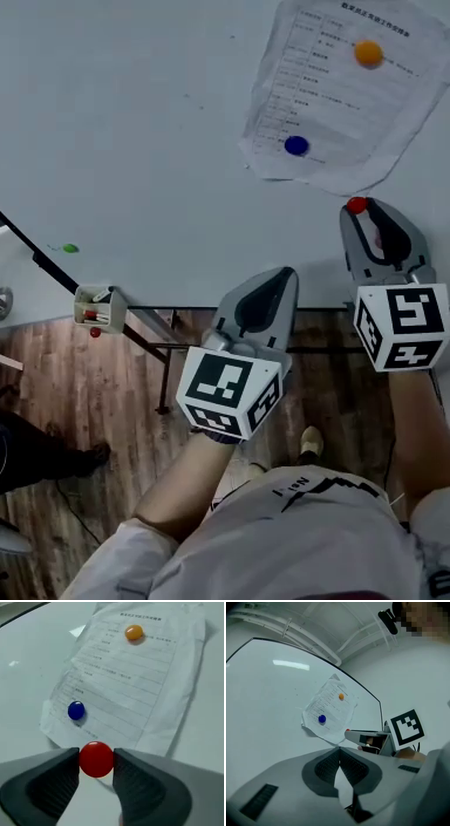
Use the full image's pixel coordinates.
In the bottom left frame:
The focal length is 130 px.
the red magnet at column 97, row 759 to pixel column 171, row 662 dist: 0.155 metres
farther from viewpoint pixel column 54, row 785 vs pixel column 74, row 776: pixel column 74, row 776
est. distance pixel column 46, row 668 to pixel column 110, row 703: 0.166 metres
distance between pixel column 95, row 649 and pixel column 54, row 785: 0.207 metres
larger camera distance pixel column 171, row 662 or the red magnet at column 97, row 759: pixel column 171, row 662
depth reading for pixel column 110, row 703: 0.191 metres
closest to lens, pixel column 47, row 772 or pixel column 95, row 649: pixel column 47, row 772
